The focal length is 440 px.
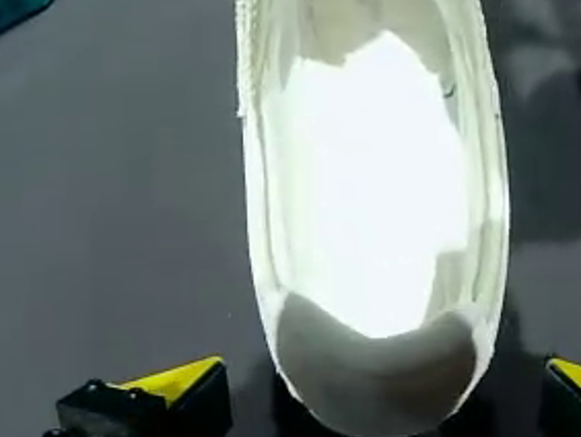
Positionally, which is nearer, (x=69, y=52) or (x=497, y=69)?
(x=497, y=69)

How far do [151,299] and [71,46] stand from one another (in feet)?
0.703

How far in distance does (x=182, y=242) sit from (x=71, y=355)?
0.320 feet

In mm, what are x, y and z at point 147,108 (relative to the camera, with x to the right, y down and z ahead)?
(-91, -65, 254)

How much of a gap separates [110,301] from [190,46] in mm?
160

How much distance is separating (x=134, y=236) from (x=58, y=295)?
6.5cm

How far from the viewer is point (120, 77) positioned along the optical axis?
268mm

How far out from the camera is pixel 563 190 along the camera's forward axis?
0.185 meters

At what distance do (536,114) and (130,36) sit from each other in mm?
270

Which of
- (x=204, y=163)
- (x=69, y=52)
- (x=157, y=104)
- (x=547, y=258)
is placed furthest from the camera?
(x=69, y=52)

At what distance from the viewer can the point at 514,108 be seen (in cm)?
20.4

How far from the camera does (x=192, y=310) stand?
21.1 cm

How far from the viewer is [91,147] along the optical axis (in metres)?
0.256

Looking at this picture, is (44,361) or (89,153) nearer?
(44,361)

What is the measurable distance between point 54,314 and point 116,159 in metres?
0.098

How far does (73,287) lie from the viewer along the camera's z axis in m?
0.231

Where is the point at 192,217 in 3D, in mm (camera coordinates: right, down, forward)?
(-52, 0, 225)

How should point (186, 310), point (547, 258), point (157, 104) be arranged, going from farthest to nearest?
point (157, 104)
point (186, 310)
point (547, 258)

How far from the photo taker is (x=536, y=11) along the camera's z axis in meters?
0.219

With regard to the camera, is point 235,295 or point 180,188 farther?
point 180,188

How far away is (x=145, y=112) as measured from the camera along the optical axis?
25.3 cm

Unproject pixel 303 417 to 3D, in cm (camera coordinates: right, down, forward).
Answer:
(0.2, 9.0, 18.5)

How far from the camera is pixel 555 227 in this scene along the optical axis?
0.595ft
